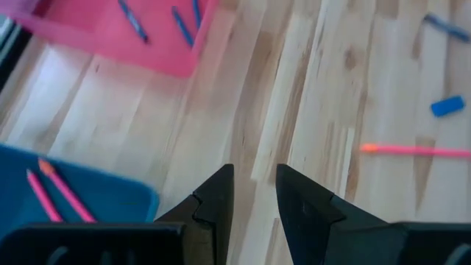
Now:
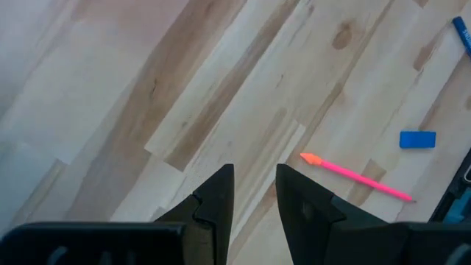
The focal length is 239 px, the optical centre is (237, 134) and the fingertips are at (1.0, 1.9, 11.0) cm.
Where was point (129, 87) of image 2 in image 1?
[229, 140]
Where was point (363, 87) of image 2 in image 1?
[382, 87]
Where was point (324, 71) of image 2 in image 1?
[348, 87]
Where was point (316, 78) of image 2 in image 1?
[345, 93]
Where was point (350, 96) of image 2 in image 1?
[375, 96]
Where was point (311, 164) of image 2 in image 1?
[370, 152]
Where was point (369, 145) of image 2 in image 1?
[409, 124]
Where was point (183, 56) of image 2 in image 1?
[254, 110]
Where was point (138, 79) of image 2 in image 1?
[232, 133]
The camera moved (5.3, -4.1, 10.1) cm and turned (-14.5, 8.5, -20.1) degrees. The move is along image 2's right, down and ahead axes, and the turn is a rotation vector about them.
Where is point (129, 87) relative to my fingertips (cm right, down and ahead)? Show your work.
Same point in image 1: (229, 140)
Lens distortion: small
Without the rotation = (229, 140) rotated by (14.5, -8.5, 20.1) degrees = (202, 70)
Parallax in x = 202 - 129 = 73 px
Pixels from centre = 202 - 237 = -35 px
Depth = (focal length · move right - pixels from centre · move ahead) / parallax = (239 · 5.3 - (-35) · 10.1) / 73 = (1266.7 - (-353.5)) / 73 = 1620.2 / 73 = 22.2 cm
Right of the camera = (x - centre x) · depth / focal length = (129 - 237) · 22.2 / 239 = -10.0 cm
Down from the camera = (y - centre y) · depth / focal length = (87 - 134) · 22.2 / 239 = -4.4 cm
Offset = (right, down, depth) - fingertips = (-10.0, -4.4, 22.2) - (1.0, 1.9, 11.0) = (-11.0, -6.3, 11.2) cm
Would closing now pinch that exact spot? no
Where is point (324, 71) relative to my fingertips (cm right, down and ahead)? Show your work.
Same point in image 1: (348, 87)
Lens distortion: small, but the point shifts too little to triangulate reliably
Depth by eye ≈ 26.7 cm
Right of the camera = (x - centre x) · depth / focal length = (324 - 237) · 26.7 / 239 = 9.7 cm
Down from the camera = (y - centre y) · depth / focal length = (71 - 134) · 26.7 / 239 = -7.0 cm
Offset = (right, down, depth) - fingertips = (9.7, -7.0, 26.7) - (1.0, 1.9, 11.0) = (8.7, -8.9, 15.7) cm
Would closing now pinch that exact spot? no
